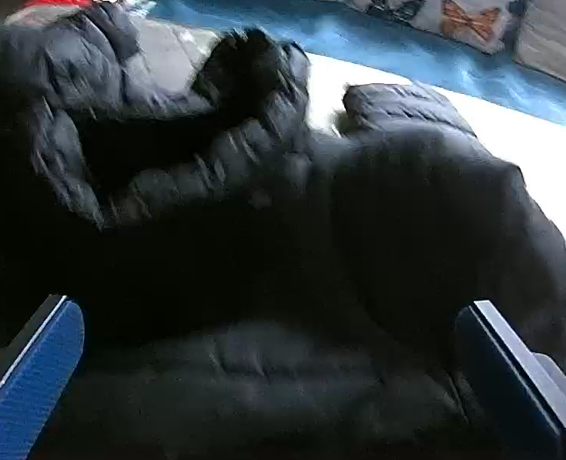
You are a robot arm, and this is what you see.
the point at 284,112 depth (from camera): 17.2 centimeters
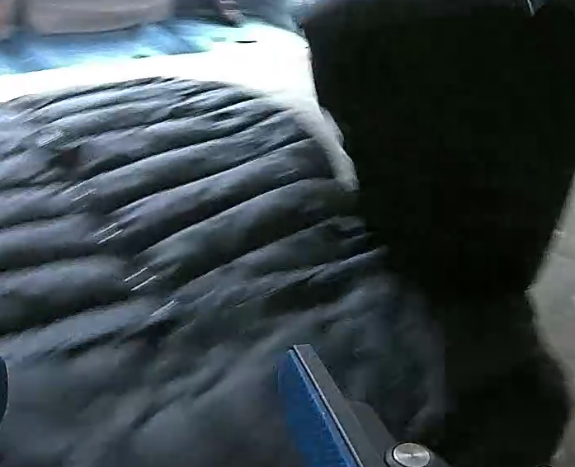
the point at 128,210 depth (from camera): 34.6 centimeters
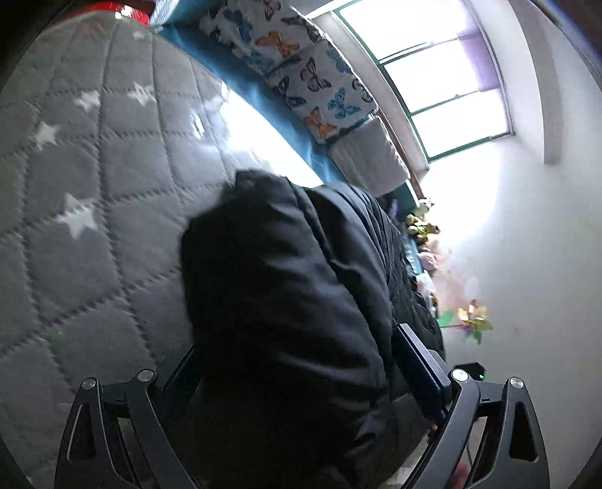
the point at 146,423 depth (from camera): 4.1 centimeters
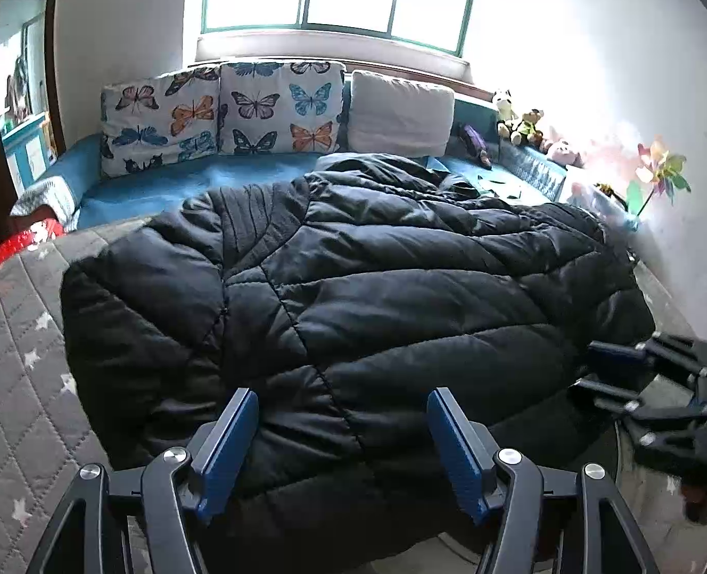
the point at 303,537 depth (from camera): 8.8 centimeters
